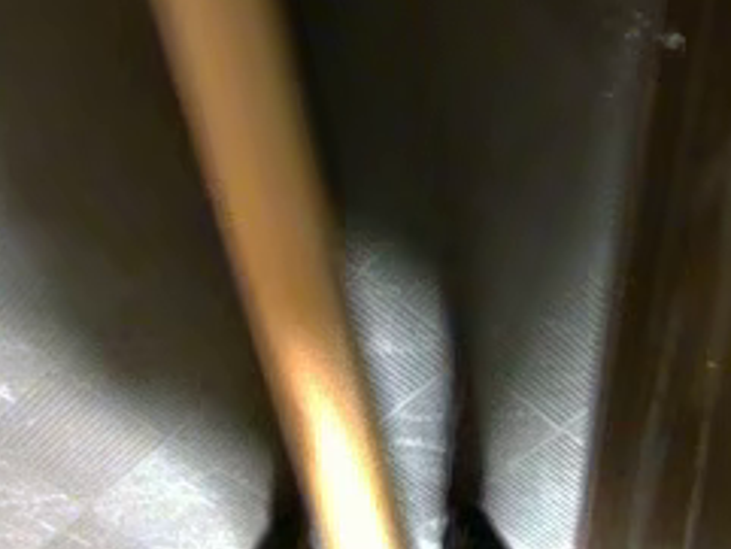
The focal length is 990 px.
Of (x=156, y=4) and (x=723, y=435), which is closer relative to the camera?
(x=156, y=4)

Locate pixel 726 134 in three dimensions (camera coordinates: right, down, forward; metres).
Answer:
(0.028, -0.011, 0.074)

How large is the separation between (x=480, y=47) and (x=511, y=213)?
14mm

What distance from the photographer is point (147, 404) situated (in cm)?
8.8

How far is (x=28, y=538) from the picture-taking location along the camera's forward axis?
9.6 cm

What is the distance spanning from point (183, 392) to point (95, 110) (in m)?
0.027

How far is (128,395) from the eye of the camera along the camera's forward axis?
8.7 cm

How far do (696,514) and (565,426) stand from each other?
18mm

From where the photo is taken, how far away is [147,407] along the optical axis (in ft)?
0.289

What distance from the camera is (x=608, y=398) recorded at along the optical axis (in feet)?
0.291

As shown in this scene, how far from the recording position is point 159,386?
8.7cm

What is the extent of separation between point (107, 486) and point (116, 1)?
1.84 inches

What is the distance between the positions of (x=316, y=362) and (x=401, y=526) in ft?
0.068

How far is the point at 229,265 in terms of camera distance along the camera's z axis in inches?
3.13

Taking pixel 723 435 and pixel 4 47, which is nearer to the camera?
pixel 4 47

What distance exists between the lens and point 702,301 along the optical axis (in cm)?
8.2

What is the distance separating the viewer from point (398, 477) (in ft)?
0.302

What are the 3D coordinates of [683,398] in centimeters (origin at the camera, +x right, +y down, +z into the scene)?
(2.9, 1.1, 8.8)

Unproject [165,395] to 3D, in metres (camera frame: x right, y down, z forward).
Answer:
(-0.017, 0.011, 0.087)
